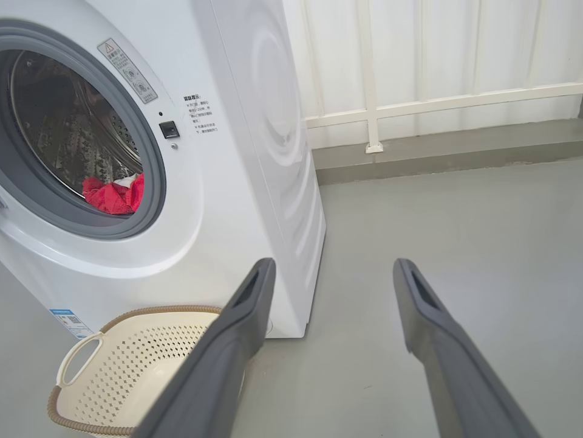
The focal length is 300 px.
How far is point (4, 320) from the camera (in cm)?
91.0
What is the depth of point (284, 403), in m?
0.555
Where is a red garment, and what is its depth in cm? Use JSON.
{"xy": [113, 198], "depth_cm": 56.8}
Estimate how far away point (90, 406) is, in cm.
53.2
